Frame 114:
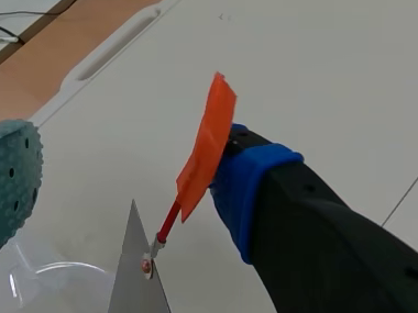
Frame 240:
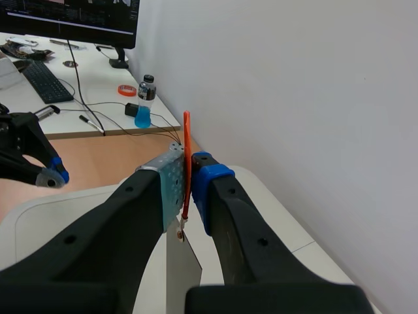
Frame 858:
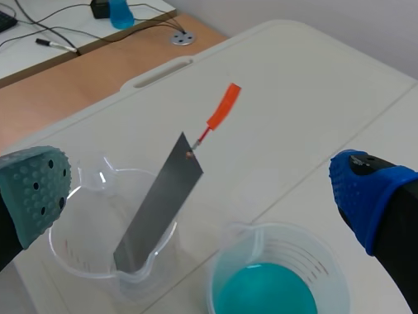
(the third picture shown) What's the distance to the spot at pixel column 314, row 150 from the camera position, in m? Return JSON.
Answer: {"answer_m": 0.392}
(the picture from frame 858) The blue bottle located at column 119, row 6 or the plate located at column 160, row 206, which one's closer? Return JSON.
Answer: {"answer": "plate"}
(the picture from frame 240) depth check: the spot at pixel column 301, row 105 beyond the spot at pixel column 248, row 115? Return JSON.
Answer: {"answer": false}
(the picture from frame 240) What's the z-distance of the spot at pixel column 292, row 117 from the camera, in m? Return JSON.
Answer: {"answer_m": 0.718}
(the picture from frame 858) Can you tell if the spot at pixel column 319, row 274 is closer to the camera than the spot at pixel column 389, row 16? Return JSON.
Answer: {"answer": true}
